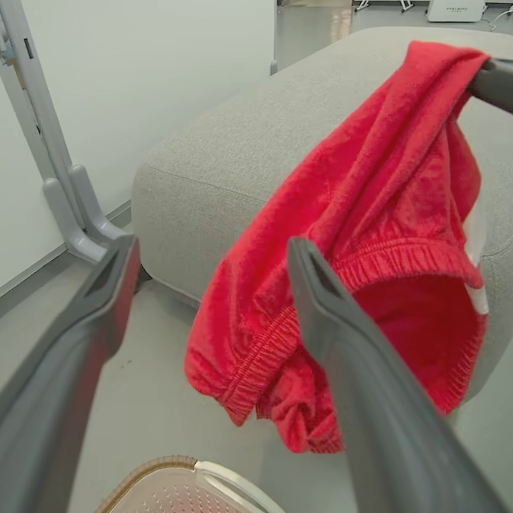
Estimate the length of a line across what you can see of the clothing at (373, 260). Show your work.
Real size: about 20.2 cm
Edges: (288, 446), (470, 49)
Size in the image = sqrt((470 - 288)^2 + (446 - 49)^2) = 437 px
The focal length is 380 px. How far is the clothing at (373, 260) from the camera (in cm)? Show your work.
Distance from the camera = focal length * real size / size in the image = 380 * 20.2 / 437 = 17.6 cm
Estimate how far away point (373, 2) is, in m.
3.38
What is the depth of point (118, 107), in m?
0.86
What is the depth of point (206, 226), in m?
0.52
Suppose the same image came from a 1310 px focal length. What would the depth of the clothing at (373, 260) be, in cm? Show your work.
Distance from the camera = focal length * real size / size in the image = 1310 * 20.2 / 437 = 60.6 cm
